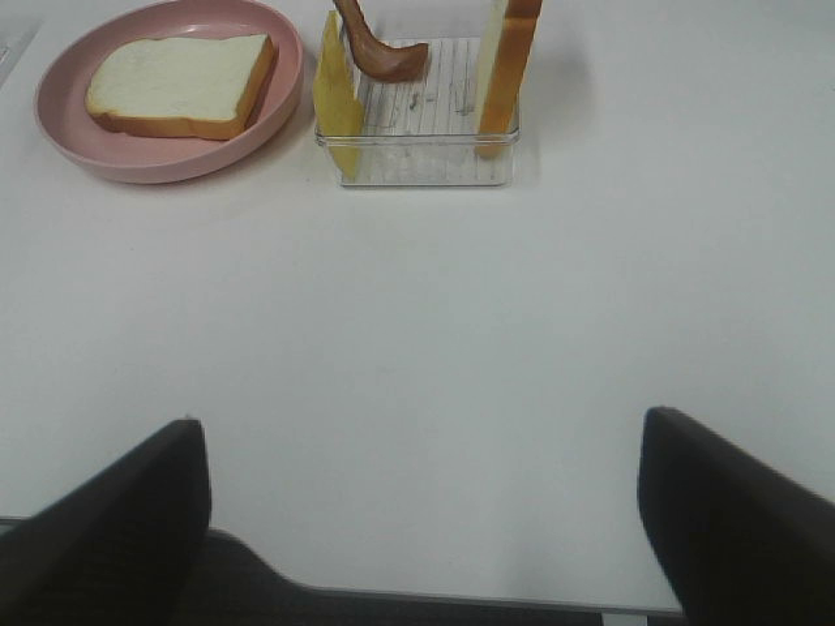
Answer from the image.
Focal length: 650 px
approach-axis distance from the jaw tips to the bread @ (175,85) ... 16.3 in
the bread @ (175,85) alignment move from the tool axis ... 6.8 in left, 1.5 in up
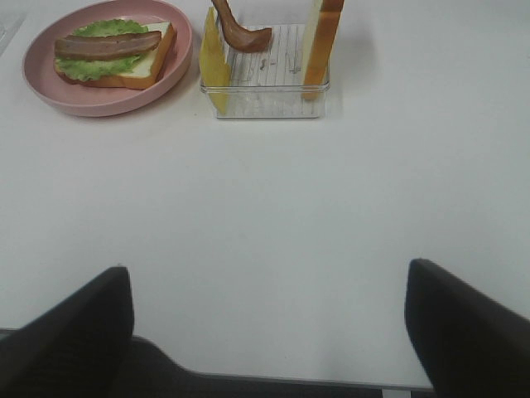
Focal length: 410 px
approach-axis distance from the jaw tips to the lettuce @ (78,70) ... 15.7 in
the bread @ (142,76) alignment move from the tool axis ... 5.1 in left, 0.7 in up
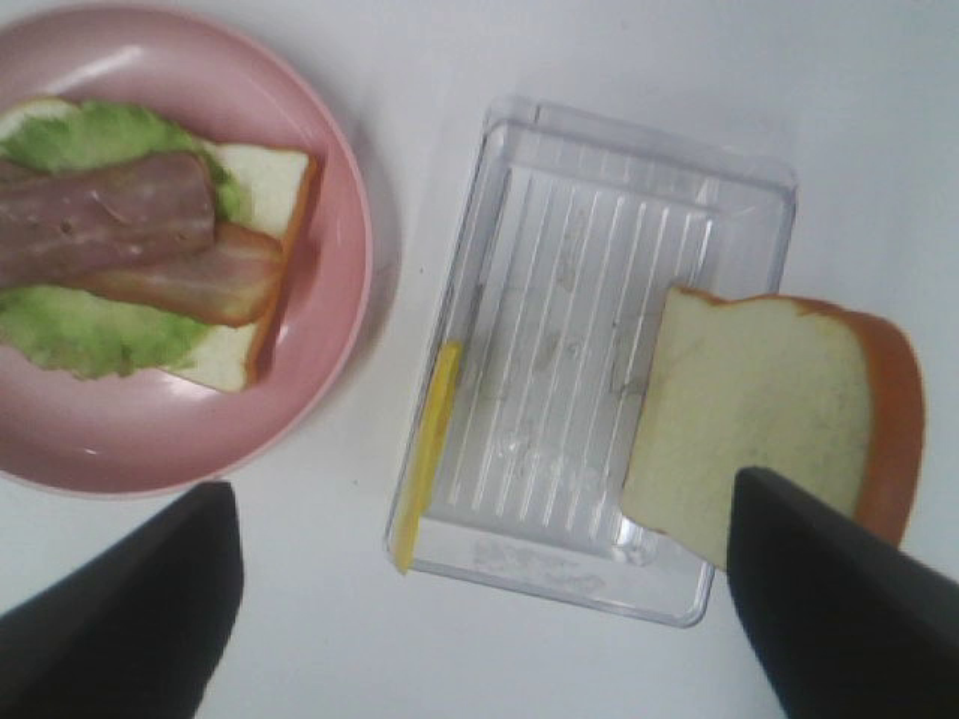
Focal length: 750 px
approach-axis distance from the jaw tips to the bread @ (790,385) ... 4.9 in
